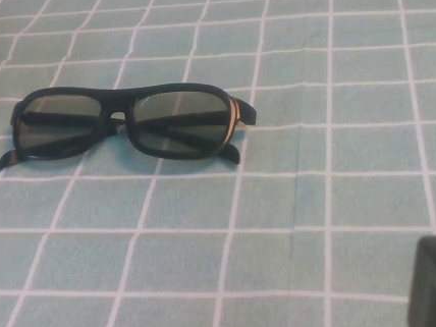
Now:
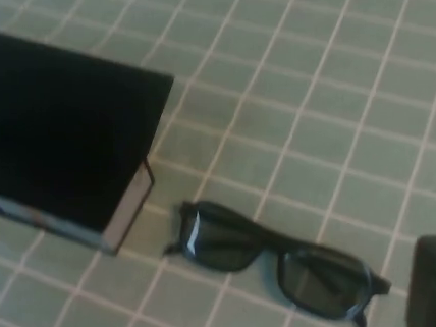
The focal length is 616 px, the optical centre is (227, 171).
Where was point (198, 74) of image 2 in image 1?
[25, 32]
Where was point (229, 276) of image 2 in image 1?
[80, 166]
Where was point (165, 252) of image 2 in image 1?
[0, 166]
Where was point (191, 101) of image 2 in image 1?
[19, 51]
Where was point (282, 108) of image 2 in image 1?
[119, 33]
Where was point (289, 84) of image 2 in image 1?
[123, 16]
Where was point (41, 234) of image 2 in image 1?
out of view
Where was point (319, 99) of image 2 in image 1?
[155, 18]
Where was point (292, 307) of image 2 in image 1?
[155, 171]
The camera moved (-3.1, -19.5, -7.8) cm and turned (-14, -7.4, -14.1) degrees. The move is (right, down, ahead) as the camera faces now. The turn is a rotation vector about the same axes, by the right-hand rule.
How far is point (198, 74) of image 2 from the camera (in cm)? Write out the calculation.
Same point in image 1: (25, 32)
Lens distortion: small
Corrected for the turn = (25, 32) rotated by (14, 7.4, 14.1) degrees = (155, -171)
Parallax in y = -171 - 74 = -245 px
Pixels from centre = -171 - 171 = -342 px
Depth = (focal length * move down - pixels from centre * move ahead) / parallax = (616 * (-19.5) - (-342) * (-7.8)) / (-245) = (-12012 - 2667.6) / (-245) = -14679.6 / (-245) = 59.9 cm
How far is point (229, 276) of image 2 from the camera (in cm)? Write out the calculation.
Same point in image 1: (80, 166)
Lens distortion: small
Corrected for the turn = (80, 166) rotated by (14, 7.4, 14.1) degrees = (182, -12)
Parallax in y = -12 - 276 = -288 px
Pixels from centre = -12 - 171 = -183 px
Depth = (focal length * move down - pixels from centre * move ahead) / parallax = (616 * (-19.5) - (-183) * (-7.8)) / (-288) = (-12012 - 1427.4) / (-288) = -13439.4 / (-288) = 46.7 cm
